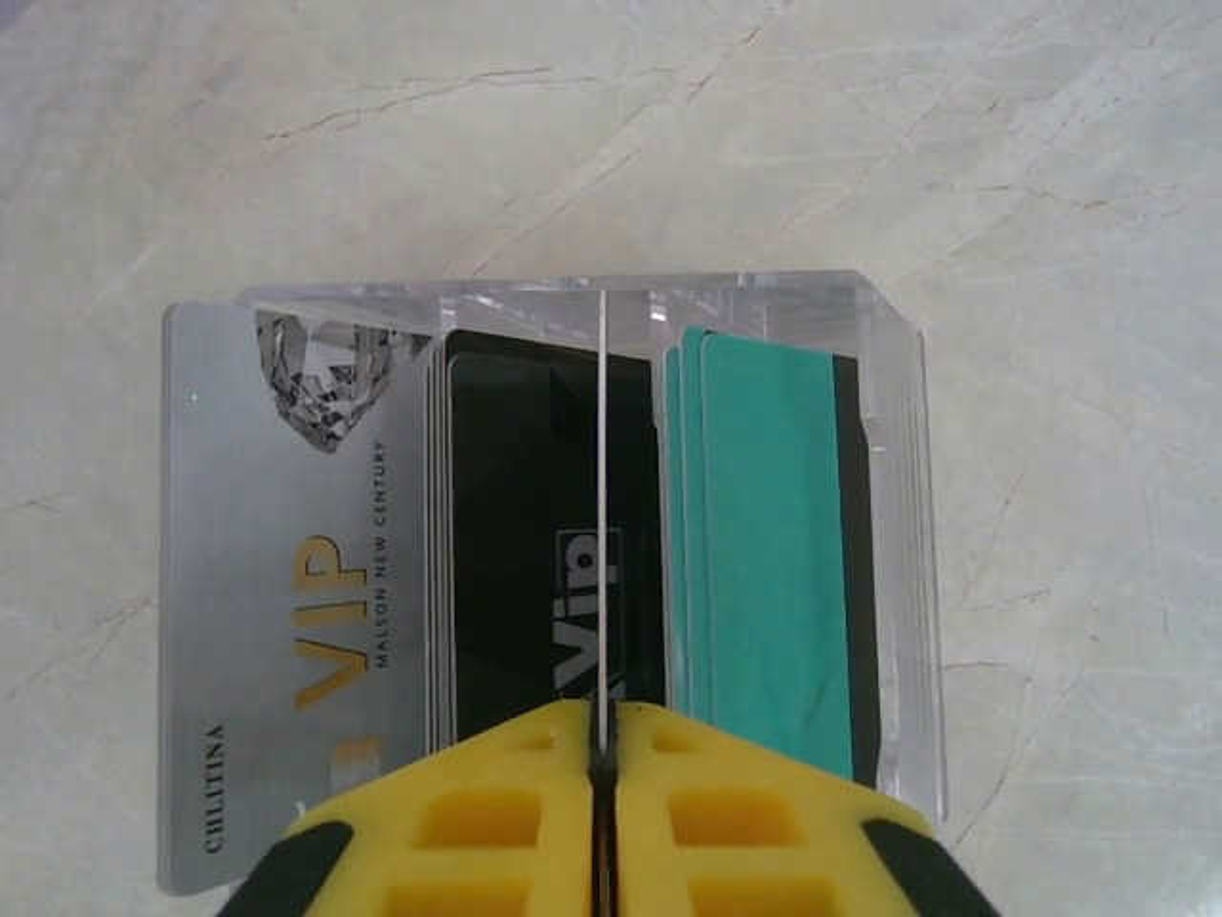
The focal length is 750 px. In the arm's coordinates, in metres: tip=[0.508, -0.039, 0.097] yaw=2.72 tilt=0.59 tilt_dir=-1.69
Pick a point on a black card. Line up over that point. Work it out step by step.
Black card: at (516, 535)
Spot straight below the gripper: (632, 707)
Offset right in the picture ~ -0.016 m
Offset up in the picture ~ 0.027 m
Picture right, in the arm's axes = (cos(yaw), sin(yaw)) = (cos(2.72), sin(2.72)) = (-0.912, 0.409)
Picture up, in the arm's axes = (-sin(yaw), cos(yaw)) = (-0.409, -0.912)
Move = offset right * picture right + offset up * picture up = -0.016 * (-0.912, 0.409) + 0.027 * (-0.409, -0.912) = (0.004, -0.031) m
Goal = tip + move = (0.508, -0.039) + (0.004, -0.031) = (0.512, -0.070) m
Distance to move = sqrt(0.004**2 + (-0.031)**2) = 0.031 m
Already lined up (within 0.02 m)? 0.031 >= 0.02, so no
